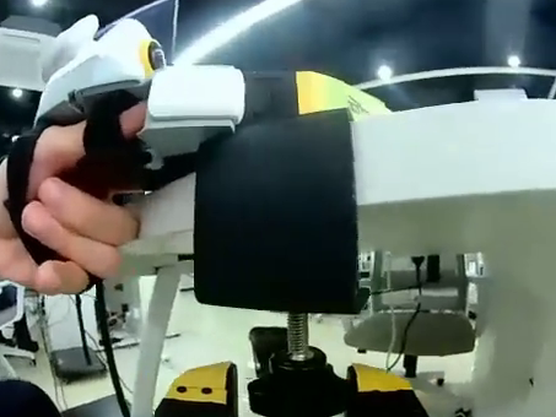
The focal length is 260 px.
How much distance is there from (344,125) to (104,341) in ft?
3.390

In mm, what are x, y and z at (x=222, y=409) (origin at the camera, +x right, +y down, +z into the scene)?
(-19, 62, 62)

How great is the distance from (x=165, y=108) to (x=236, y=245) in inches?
1.92

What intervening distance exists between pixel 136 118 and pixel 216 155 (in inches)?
1.40

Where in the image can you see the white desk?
(479, 153)

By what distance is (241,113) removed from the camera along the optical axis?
82mm

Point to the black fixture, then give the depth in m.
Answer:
(276, 210), 0.067 m

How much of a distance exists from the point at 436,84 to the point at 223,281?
376.9 cm

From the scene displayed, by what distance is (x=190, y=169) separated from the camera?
0.357 ft

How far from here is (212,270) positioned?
0.072m

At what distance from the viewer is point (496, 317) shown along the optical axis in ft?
1.736

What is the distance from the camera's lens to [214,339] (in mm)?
2059

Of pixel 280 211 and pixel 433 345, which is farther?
pixel 433 345

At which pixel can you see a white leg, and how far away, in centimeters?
(152,339), 52.4 centimeters

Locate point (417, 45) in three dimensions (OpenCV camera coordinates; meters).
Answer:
(1.548, -1.965, 2.248)

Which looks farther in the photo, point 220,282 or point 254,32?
point 254,32

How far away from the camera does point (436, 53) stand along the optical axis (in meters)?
2.259

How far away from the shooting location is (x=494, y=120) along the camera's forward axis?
0.147ft

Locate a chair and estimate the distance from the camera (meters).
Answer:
[419, 334], 0.739 meters

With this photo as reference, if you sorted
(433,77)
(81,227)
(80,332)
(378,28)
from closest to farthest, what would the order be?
(81,227)
(80,332)
(378,28)
(433,77)

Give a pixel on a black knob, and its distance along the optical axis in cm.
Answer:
[302, 396], 7.8 cm

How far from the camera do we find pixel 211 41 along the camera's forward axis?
6.519 feet
